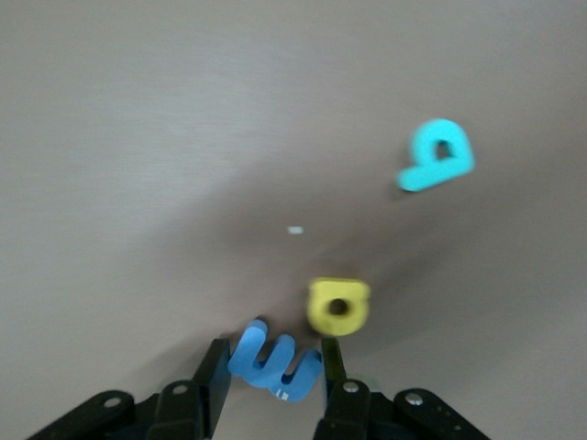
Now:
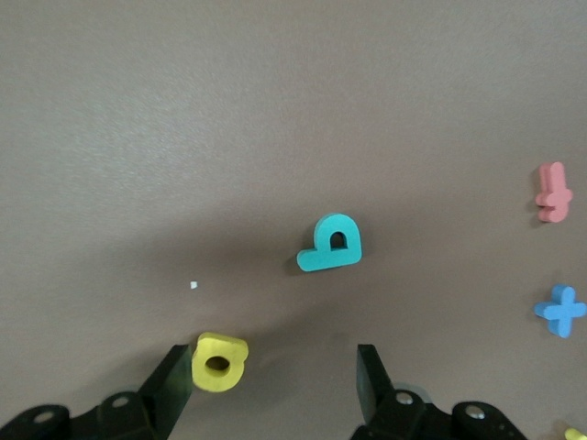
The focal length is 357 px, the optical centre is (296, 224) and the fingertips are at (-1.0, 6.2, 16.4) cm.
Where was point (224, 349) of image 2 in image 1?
[342, 291]
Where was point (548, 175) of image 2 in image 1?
out of view
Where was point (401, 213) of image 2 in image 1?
[511, 104]
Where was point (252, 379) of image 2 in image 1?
[378, 317]
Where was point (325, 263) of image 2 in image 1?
[433, 178]
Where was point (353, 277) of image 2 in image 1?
[472, 186]
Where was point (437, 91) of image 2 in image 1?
out of view
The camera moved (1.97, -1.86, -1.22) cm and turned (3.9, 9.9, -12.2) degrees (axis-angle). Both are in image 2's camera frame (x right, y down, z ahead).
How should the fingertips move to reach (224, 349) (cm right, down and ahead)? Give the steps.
In image 1: (342, 291)
Lens distortion: small
With the camera's turn undone = (342, 291) rotated by (-3.9, -9.9, 12.2) degrees = (263, 318)
Disparity in x = 263 - 224 = 39 px
Pixels from centre = 263 - 296 = -33 px
Depth = (focal length * move right - pixels from centre * move ahead) / disparity = (357 * 1.97 - (-33) * (-1.22)) / 39 = (703.29 - 40.26) / 39 = 663.03 / 39 = 17.0 cm
Right of the camera = (x - centre x) * depth / focal length = (224 - 296) * 17.0 / 357 = -3.4 cm
Down from the camera = (y - centre y) * depth / focal length = (349 - 224) * 17.0 / 357 = 6.0 cm
Offset = (right, down, depth) - fingertips = (-3.4, 6.0, 17.0) - (-1.0, 6.2, 16.4) = (-2.4, -0.2, 0.6) cm
Between the fingers? maybe
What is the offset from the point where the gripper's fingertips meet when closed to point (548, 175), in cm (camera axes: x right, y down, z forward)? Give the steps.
In image 1: out of view, so can't triangulate
Depth by eye ≈ 19.7 cm
Right of the camera ≈ 14.1 cm
Down from the camera ≈ -2.7 cm
Offset = (right, down, depth) - fingertips = (14.1, -2.7, 19.7) - (-1.0, 6.2, 16.4) = (15.1, -8.9, 3.3) cm
Between the fingers? no
